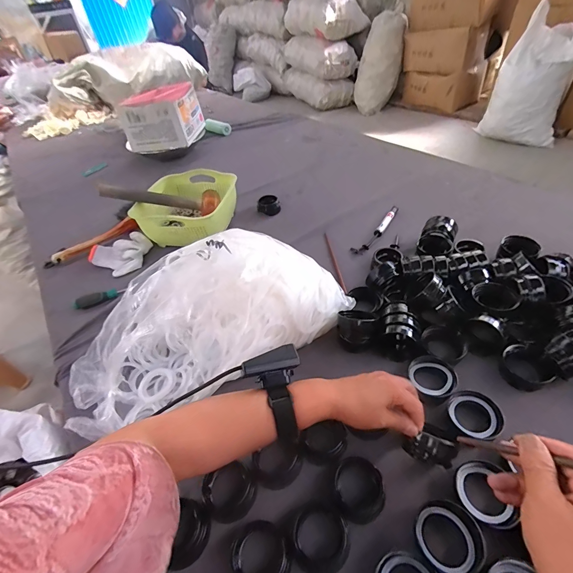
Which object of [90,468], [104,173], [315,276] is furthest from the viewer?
[104,173]

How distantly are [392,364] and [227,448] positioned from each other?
304mm

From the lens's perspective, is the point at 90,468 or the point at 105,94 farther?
the point at 105,94

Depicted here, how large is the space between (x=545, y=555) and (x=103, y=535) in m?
0.340

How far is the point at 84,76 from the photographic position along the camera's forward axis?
196.2 centimetres

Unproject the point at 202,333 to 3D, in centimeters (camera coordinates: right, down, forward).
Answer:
(-14.2, 7.9, 54.8)

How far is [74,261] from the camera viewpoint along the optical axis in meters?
0.863

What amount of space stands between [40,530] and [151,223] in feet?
2.150

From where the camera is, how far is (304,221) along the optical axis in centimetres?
85.8

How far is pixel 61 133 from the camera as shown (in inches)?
76.17

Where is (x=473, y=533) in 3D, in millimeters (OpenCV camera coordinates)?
(199, 263, 346)

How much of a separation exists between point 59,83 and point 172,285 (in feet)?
7.749

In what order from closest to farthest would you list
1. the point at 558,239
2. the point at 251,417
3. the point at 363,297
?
the point at 251,417
the point at 363,297
the point at 558,239

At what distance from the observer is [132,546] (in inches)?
11.88

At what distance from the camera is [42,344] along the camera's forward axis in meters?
1.683

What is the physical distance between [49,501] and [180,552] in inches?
7.85

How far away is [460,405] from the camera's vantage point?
463 millimetres

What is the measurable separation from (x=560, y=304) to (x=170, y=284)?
2.004ft

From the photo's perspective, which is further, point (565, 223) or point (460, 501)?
point (565, 223)

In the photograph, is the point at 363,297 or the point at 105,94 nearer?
the point at 363,297

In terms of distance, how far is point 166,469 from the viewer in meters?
0.325

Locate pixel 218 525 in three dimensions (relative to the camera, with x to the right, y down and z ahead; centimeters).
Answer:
(-8.3, 29.2, 39.8)

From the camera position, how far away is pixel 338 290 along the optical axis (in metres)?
0.552
